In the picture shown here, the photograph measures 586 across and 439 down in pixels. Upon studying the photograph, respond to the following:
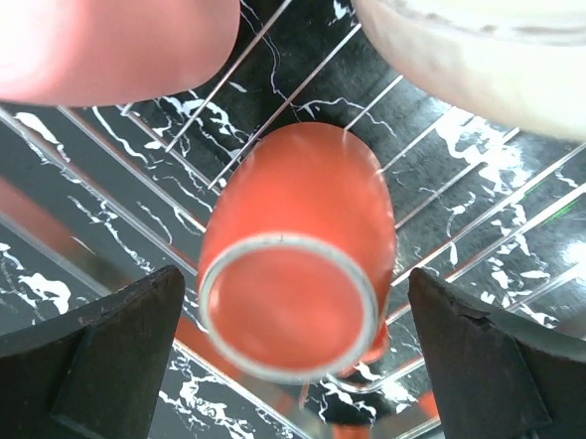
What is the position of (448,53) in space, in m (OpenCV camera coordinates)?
(0.030, -0.032, 0.074)

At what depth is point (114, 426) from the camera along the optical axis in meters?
0.094

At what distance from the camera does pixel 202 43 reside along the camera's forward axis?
0.150 meters

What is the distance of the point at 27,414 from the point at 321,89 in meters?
0.193

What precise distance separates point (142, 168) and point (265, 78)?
0.098 m

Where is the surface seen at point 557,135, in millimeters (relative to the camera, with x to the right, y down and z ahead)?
(46, -15, 66)

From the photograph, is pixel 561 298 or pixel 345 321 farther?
pixel 561 298

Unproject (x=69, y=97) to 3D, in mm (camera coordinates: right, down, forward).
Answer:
(-63, -34, 110)

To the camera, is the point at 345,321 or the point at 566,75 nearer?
the point at 566,75

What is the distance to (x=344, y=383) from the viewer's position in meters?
0.311

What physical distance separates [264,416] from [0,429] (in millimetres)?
312

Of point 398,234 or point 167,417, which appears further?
point 167,417

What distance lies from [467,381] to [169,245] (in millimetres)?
220

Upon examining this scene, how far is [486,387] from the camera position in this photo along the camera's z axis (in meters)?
0.087

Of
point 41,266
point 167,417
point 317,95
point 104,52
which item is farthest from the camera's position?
point 167,417

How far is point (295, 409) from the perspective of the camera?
1.079 feet

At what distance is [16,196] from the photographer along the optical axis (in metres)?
0.270

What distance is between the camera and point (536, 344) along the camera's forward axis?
0.244ft

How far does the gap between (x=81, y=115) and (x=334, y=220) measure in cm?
19.7

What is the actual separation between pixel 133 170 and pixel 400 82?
17.2 centimetres

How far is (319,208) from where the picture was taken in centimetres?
12.2

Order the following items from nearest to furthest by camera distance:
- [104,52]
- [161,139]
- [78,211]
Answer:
1. [104,52]
2. [161,139]
3. [78,211]

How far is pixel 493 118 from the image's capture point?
0.075 metres
